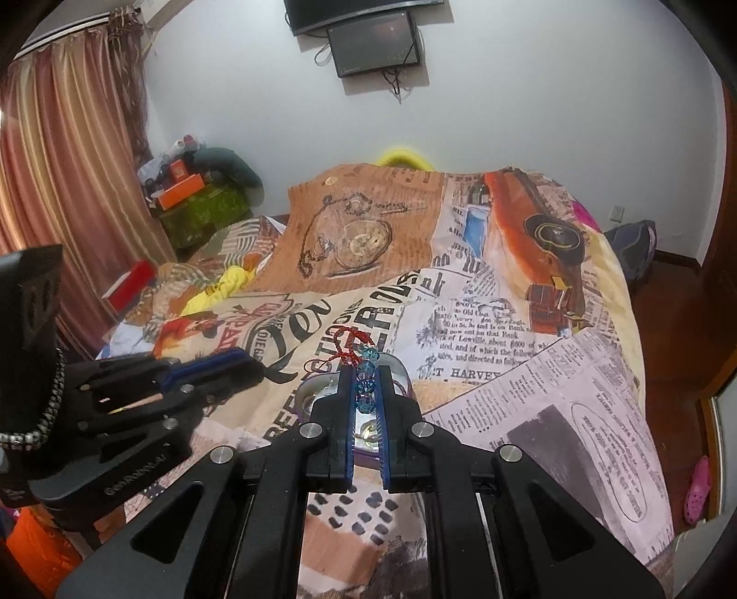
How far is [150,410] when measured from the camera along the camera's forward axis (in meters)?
0.091

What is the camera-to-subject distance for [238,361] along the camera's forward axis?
0.147 meters

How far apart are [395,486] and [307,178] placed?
5.464 feet

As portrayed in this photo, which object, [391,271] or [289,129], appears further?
[289,129]

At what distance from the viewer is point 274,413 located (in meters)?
0.248

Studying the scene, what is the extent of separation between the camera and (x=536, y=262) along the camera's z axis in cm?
47.3

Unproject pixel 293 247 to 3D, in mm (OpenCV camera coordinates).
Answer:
(-155, -134, 649)

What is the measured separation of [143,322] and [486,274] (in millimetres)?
972

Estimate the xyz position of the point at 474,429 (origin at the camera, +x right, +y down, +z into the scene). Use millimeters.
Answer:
(94, 102, 203)

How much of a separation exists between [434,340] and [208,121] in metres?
1.927

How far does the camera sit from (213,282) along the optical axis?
91.6 cm

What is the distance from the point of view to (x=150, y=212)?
1385 millimetres

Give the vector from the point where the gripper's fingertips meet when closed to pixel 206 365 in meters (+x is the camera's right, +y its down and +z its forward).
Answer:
(-0.085, -0.003, 0.010)

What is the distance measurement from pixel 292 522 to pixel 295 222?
27.52 inches

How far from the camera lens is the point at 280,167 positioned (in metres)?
1.491

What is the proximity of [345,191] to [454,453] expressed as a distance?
0.651m

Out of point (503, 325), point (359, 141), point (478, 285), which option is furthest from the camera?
point (359, 141)

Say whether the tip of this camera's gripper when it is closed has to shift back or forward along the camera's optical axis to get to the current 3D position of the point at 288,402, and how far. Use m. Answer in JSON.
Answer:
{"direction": "forward", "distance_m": 0.129}

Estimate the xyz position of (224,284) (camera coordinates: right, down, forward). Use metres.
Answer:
(-0.320, -0.049, 0.623)

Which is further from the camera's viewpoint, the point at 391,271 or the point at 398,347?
the point at 391,271

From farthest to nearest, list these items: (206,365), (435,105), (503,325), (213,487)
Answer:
1. (435,105)
2. (503,325)
3. (206,365)
4. (213,487)

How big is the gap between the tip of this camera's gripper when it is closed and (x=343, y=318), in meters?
0.203

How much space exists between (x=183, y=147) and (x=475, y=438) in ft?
6.092

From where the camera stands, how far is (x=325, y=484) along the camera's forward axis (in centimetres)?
6.6

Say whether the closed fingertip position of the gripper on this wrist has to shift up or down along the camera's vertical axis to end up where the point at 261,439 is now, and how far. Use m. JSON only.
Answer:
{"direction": "down", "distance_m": 0.085}

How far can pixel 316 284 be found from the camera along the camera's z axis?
0.557 m
